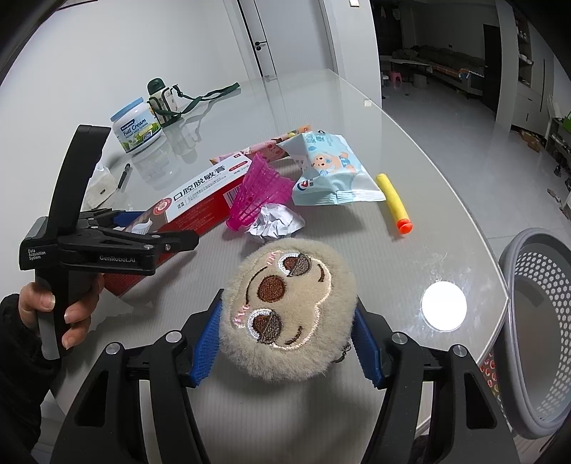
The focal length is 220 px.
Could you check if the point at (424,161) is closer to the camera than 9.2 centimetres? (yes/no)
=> No
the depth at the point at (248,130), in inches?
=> Roughly 14.5 inches.
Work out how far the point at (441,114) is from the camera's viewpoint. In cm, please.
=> 184.4 centimetres, roughly.
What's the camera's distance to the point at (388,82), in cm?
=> 276.2 centimetres from the camera.
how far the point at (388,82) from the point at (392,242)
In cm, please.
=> 420.7 centimetres or so.
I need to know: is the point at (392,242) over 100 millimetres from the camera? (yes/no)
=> Yes
